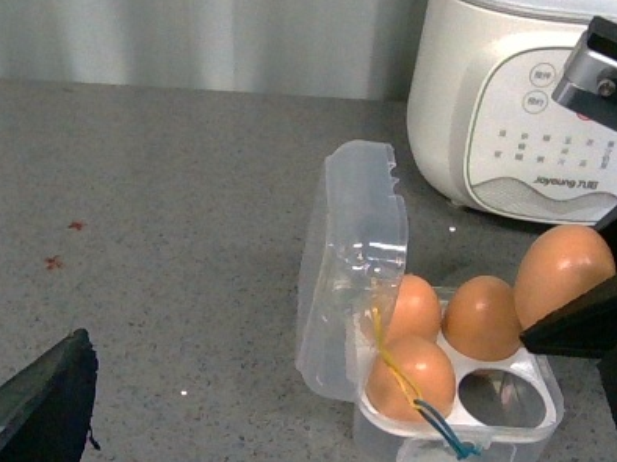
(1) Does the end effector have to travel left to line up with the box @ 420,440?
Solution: no
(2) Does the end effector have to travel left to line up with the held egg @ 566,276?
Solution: no
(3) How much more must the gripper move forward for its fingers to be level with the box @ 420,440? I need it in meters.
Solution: 0.121m
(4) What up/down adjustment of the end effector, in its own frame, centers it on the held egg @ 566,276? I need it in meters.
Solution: 0.082m down
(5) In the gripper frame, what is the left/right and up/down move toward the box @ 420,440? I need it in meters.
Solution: 0.050m right, 0.161m down
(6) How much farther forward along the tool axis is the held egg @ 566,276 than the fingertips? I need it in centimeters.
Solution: 13.9cm
